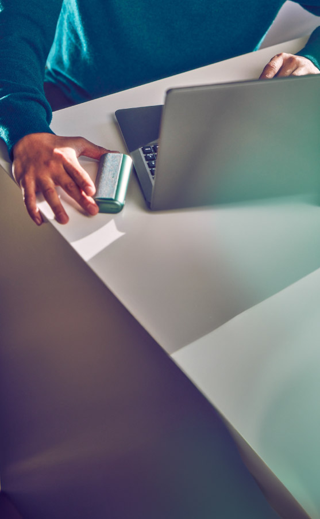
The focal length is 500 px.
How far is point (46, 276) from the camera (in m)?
0.898
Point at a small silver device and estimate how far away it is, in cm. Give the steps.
Position in the image: (112, 182)
Endpoints: (107, 212), (117, 153)
Size in pixels = sqrt((117 - 107)**2 + (212 - 153)**2) = 60 px
Actual size ~ 9.0 cm
Distance from the camera = focal length * actual size / size in pixels = 500 * 9.0 / 60 = 75.0 cm
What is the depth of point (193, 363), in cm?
63.2
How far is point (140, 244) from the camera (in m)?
0.720
